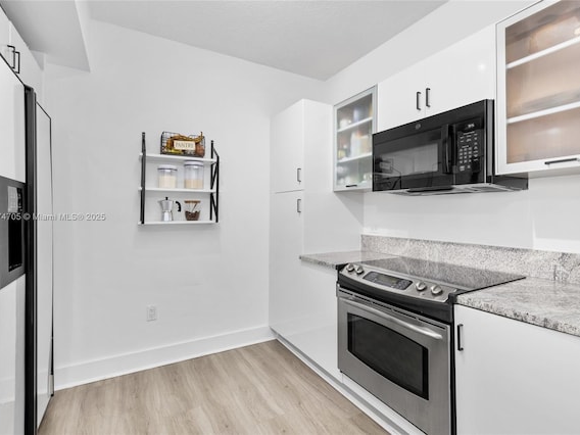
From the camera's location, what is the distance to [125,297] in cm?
254

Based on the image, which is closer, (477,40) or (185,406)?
(477,40)

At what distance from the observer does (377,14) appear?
229cm

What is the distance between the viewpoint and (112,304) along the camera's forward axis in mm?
2498

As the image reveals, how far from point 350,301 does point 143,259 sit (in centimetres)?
162

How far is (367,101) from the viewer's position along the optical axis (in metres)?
2.42

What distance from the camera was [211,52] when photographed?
2.83m

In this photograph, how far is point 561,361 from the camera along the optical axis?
103cm

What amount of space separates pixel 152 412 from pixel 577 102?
2.65 m

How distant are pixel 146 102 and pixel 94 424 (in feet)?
7.07

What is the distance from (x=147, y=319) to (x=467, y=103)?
8.54 ft

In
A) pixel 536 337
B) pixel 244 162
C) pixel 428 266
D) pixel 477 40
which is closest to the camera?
pixel 536 337

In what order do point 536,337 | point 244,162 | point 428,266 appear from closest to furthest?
1. point 536,337
2. point 428,266
3. point 244,162

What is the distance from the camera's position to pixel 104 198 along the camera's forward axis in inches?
96.8

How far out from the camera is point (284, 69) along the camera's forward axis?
10.4 feet

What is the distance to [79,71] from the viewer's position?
237 cm

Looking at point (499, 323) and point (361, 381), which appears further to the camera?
point (361, 381)

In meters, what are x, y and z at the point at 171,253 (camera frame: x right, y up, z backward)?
(-0.94, -0.29, -2.68)

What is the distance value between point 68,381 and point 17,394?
1.02m

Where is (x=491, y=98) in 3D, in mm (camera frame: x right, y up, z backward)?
(970, 572, -1564)

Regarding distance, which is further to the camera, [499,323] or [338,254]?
[338,254]

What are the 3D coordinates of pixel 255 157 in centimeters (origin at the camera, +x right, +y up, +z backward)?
(-31, 54, -303)

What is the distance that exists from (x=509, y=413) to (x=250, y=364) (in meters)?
1.85
